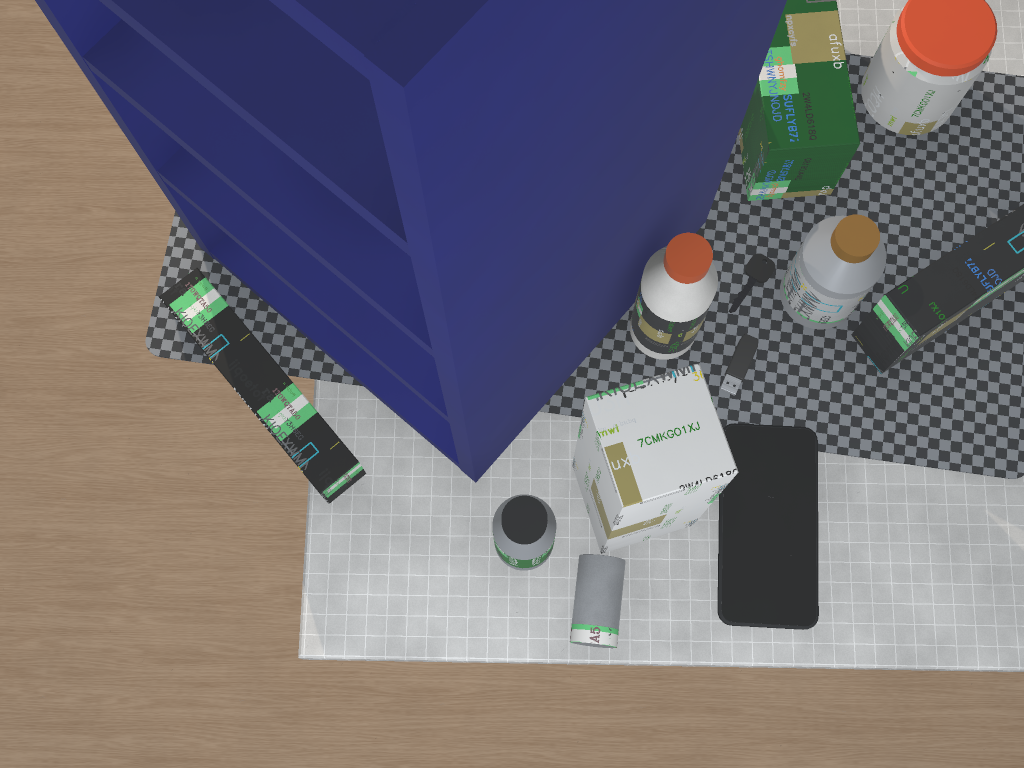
* **sensor-to-box at 651,457 distance:** 734 mm
* **depth reading for the point at 510,499:** 857 mm
* **deeper of the point at 834,752 and the point at 527,558:** the point at 834,752
